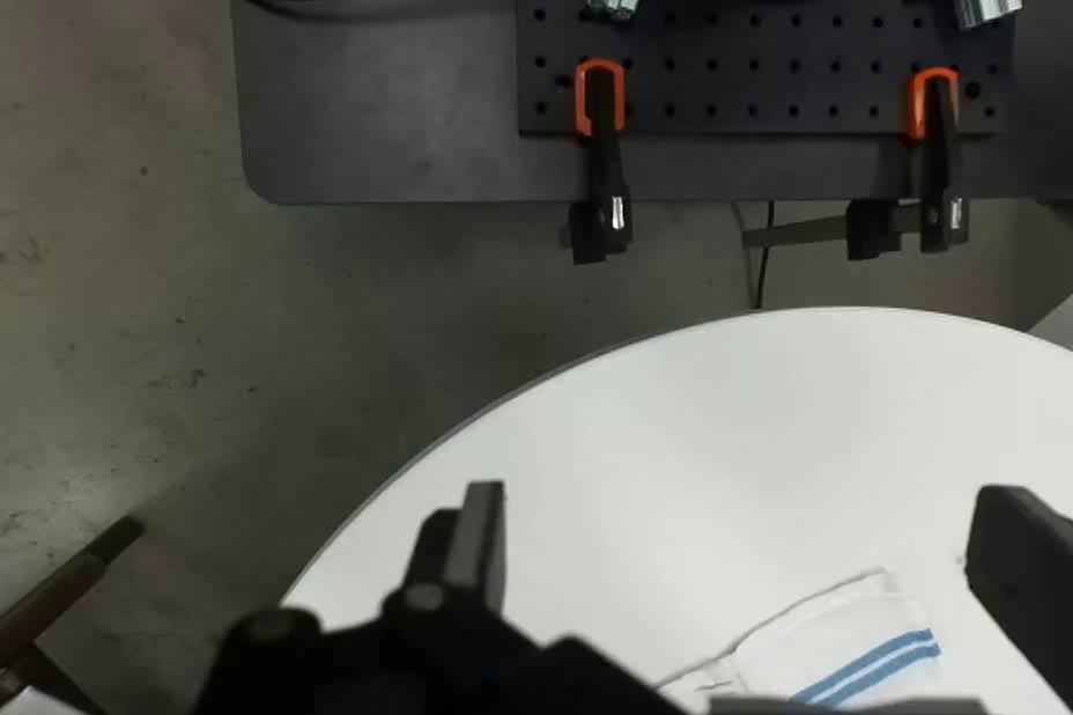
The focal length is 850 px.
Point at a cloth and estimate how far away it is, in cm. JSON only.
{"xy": [843, 651], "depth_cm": 59.5}
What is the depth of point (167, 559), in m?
1.273
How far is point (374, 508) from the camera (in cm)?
53.7
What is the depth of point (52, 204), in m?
1.171
